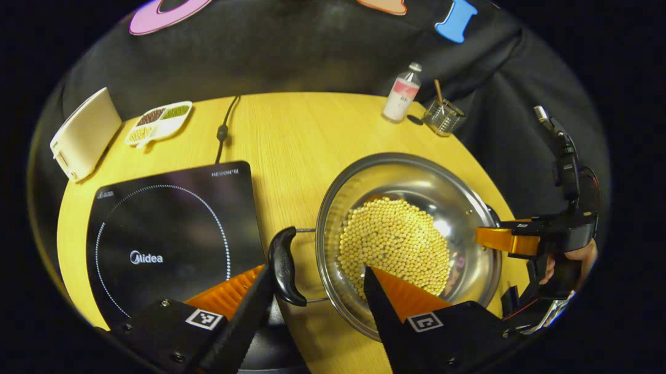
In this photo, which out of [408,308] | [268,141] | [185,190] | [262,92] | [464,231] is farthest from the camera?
[262,92]

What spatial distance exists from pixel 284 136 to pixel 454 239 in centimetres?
34.5

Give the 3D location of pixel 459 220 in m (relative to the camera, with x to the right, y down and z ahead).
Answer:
(0.193, 0.056, 0.251)

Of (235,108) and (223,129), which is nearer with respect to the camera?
(223,129)

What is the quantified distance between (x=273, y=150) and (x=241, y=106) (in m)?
0.191

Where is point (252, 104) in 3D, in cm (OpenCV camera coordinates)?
(-18.2, -22.1, 39.1)

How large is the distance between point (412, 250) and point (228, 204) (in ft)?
0.770

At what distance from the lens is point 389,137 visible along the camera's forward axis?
0.410 metres

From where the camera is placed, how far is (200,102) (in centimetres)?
36.9

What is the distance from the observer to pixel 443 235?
0.831 feet

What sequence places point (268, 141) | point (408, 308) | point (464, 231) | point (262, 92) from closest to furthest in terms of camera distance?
point (408, 308) < point (464, 231) < point (268, 141) < point (262, 92)

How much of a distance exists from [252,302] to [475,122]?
0.878m

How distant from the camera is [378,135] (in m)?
0.403

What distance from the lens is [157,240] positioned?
0.136 metres

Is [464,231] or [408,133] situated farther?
[408,133]

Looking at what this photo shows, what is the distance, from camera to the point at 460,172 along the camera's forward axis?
0.415 metres

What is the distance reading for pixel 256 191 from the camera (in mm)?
253

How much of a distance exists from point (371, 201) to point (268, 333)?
21.3 centimetres

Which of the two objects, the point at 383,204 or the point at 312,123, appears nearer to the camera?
the point at 383,204

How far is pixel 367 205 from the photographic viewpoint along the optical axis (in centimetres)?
25.2

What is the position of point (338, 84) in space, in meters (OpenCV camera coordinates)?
(0.021, -0.326, 0.478)

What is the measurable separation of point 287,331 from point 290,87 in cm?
55.2

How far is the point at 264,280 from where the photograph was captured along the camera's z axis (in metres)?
0.117
